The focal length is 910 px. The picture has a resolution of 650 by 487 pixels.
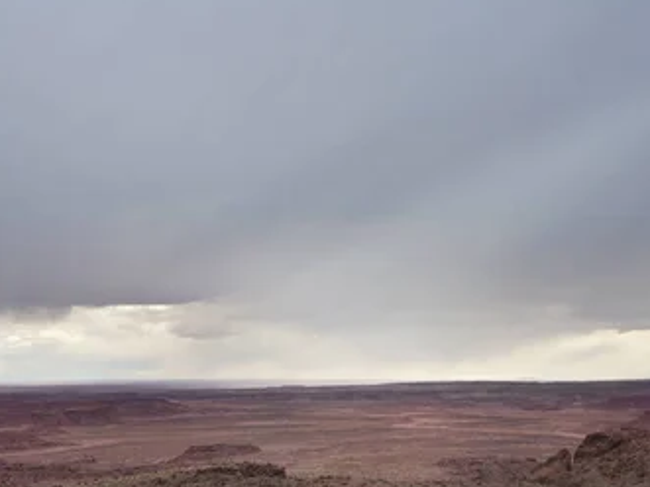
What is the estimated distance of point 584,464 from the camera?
1685 inches

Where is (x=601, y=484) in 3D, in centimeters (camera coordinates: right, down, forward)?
(1217, 1059, 3930)

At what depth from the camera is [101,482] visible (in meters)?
45.9

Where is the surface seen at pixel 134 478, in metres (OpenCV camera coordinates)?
(-8.87, 11.03, 43.66)

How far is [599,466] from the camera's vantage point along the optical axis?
41904 millimetres

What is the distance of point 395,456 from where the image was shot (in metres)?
67.9

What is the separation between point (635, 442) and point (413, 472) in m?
15.2

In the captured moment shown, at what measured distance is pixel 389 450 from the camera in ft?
240

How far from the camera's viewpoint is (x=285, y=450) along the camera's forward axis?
77.8 m

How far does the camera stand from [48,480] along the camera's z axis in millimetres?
54188

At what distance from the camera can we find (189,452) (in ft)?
232

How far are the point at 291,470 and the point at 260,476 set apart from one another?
16975 millimetres

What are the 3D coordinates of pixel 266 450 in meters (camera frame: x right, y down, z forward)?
(-4.91, 17.61, 78.02)

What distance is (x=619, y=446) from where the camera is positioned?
1712 inches
